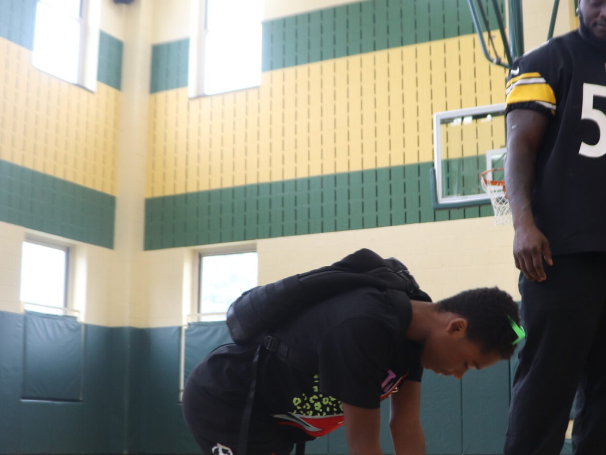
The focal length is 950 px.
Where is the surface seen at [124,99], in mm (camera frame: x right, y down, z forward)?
(-2156, -1546, 11745)

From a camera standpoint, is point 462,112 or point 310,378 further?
point 462,112

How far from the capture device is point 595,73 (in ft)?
9.28

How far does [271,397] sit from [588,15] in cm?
151

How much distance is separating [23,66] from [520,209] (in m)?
8.67

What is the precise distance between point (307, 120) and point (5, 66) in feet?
10.6

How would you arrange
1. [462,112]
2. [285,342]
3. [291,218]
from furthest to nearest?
1. [291,218]
2. [462,112]
3. [285,342]

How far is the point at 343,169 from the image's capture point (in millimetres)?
10365

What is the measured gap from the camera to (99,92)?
11440 mm

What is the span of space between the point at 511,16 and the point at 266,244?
3.61 metres

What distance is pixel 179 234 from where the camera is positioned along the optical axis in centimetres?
1128

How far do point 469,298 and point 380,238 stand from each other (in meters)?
7.87

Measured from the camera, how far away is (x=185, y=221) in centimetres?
1127

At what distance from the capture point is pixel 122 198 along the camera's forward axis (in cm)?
1156

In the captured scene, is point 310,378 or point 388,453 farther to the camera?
point 388,453

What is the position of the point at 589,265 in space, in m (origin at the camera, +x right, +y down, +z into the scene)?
(0.82, 0.11, 2.67)

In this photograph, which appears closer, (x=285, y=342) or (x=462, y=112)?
(x=285, y=342)

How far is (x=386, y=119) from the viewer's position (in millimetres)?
10195

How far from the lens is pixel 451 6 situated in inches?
392

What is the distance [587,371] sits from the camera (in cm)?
283

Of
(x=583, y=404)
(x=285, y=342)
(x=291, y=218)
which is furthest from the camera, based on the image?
(x=291, y=218)

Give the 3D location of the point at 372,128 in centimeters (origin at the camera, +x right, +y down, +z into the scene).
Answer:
(75, -106, 1027)

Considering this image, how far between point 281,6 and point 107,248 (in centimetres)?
348
